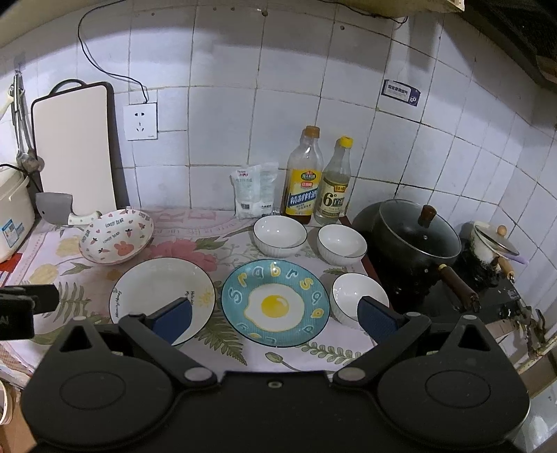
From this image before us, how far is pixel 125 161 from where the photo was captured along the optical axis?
1.808ft

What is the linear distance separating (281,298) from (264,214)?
0.249 metres

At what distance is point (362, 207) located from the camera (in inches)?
28.52

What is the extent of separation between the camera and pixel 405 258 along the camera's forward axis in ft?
1.719

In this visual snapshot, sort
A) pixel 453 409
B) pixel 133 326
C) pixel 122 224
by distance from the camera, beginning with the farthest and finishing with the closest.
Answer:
1. pixel 122 224
2. pixel 133 326
3. pixel 453 409

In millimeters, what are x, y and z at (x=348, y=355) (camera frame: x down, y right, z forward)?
(206, 124, 405)

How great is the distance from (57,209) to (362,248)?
80.5 centimetres

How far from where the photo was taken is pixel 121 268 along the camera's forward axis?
507mm

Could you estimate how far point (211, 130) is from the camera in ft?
1.800

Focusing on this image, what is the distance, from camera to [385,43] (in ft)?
1.466

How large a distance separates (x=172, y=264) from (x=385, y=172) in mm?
588

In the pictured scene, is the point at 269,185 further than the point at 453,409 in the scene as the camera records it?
Yes

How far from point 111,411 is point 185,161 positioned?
61.4 cm

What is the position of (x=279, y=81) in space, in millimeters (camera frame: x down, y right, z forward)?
(-338, 7, 499)

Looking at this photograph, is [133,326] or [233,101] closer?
[133,326]

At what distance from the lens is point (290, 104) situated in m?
0.535

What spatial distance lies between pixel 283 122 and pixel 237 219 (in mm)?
268

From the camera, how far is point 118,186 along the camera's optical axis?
0.586 metres

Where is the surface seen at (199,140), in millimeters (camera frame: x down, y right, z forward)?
(-220, -177, 558)

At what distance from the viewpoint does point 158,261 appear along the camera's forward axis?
494 millimetres

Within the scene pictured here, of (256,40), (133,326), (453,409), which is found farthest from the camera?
(256,40)

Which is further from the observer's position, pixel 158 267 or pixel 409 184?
pixel 409 184

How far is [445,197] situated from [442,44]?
502 millimetres
